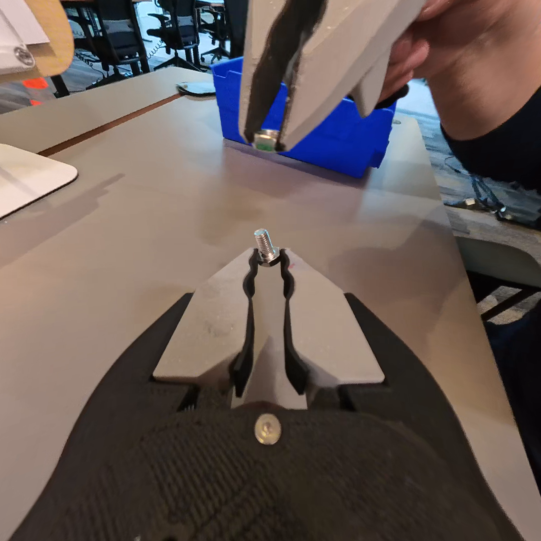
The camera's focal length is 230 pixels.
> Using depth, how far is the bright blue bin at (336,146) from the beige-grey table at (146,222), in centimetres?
29.7 cm
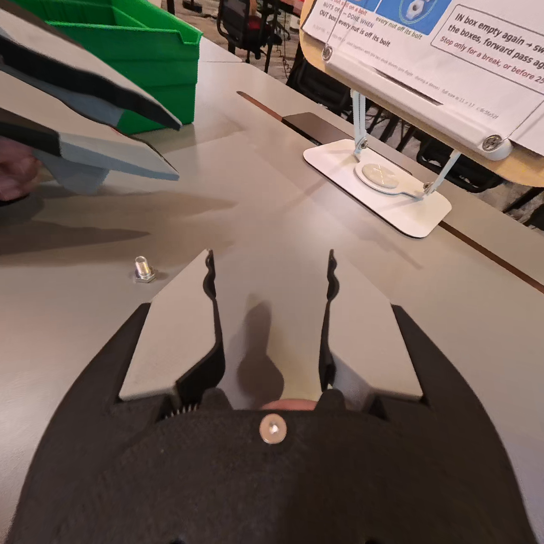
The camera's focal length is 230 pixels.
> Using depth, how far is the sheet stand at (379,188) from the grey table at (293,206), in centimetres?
15.4 cm
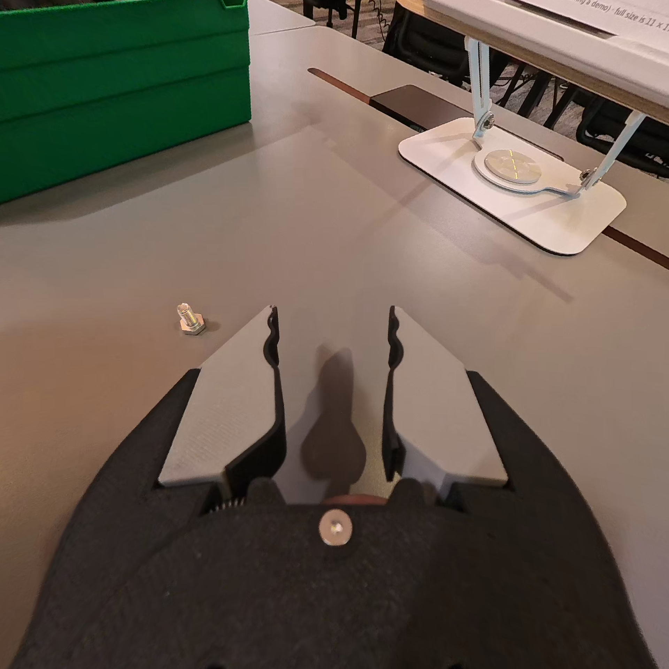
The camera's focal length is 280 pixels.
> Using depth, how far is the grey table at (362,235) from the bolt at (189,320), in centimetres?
15.9 cm
